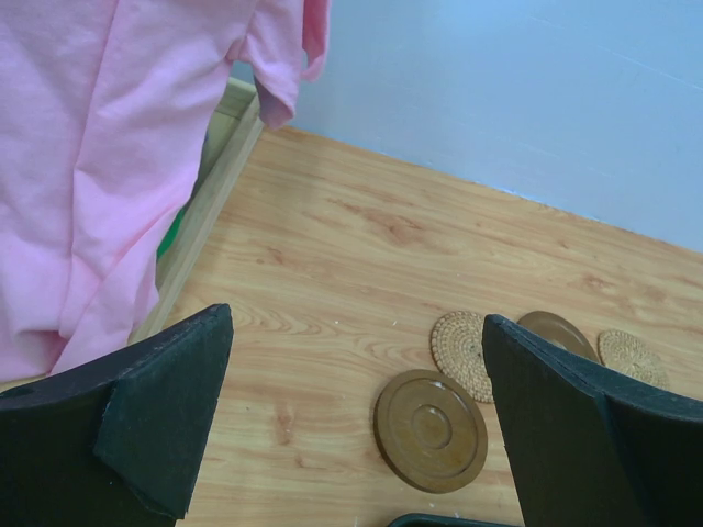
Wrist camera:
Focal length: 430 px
Which way is the pale woven round coaster at 457,350 from the fingertips, left or right, and how far? No need to be exact.
103 mm right
What's the left-right separation from the fingertips to the dark wooden coaster at 428,423? No need to be exact.
64 mm right
In gripper-forward terms, how far away is the pale woven round coaster at 457,350 from the tips? No need to be exact.
145 mm
How far must I push the gripper forward so the fingertips line up with the dark wooden coaster at 428,423? No need to be exact.
62 mm
